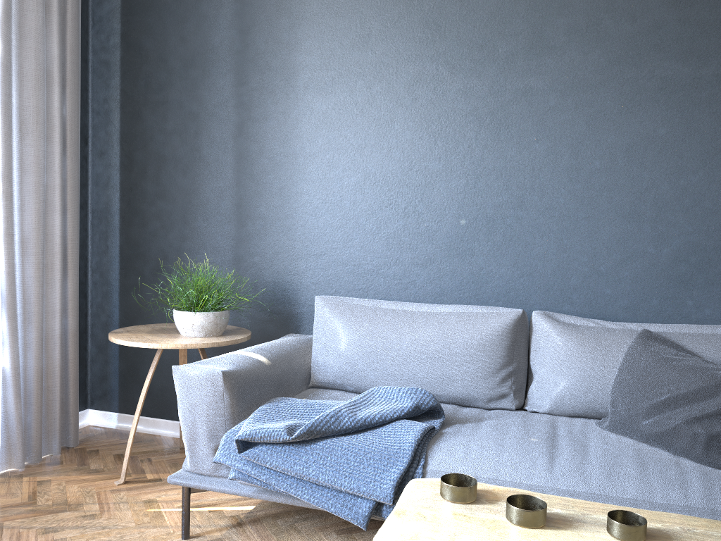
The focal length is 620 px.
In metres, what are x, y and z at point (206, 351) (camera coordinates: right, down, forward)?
(-0.77, 0.36, 3.12)

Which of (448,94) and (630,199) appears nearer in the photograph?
(630,199)

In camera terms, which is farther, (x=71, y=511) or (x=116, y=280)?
(x=116, y=280)

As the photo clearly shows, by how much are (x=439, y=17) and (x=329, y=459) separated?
1.90 meters

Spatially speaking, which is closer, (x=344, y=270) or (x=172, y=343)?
(x=172, y=343)

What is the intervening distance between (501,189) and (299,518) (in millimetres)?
1541

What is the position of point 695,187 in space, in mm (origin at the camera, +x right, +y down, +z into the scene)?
(1294, -361, 2413)

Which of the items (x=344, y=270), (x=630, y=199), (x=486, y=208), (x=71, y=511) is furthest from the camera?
(x=344, y=270)

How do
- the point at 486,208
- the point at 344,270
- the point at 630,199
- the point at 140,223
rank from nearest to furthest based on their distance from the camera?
the point at 630,199, the point at 486,208, the point at 344,270, the point at 140,223

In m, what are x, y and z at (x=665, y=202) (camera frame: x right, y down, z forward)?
(1.19, -0.31, 2.45)

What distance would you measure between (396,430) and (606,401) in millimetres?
763

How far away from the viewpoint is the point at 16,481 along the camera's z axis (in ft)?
8.41

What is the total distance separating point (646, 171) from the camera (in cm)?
246

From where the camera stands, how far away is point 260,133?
2.96m

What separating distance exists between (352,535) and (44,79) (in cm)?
226

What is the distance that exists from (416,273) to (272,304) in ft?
2.37

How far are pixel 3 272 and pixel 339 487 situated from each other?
67.0 inches

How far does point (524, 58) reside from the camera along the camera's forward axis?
102 inches

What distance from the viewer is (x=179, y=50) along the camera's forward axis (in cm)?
307

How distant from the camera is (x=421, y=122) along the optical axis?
2.72m

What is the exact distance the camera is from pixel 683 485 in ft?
5.61

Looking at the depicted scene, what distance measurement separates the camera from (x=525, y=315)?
2.38 meters

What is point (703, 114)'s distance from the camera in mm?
2392
